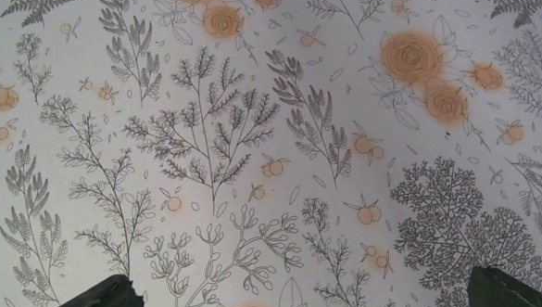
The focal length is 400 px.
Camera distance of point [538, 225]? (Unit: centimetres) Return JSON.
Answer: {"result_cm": 24.5}
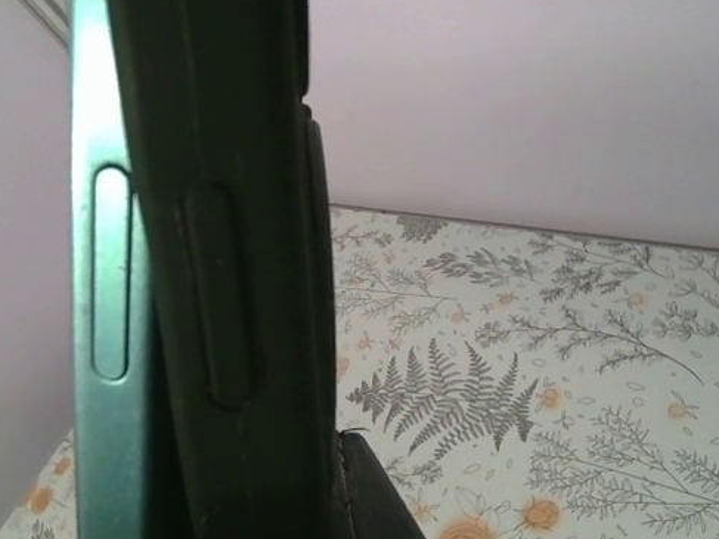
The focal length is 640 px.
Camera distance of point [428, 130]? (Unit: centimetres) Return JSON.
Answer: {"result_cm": 53.1}
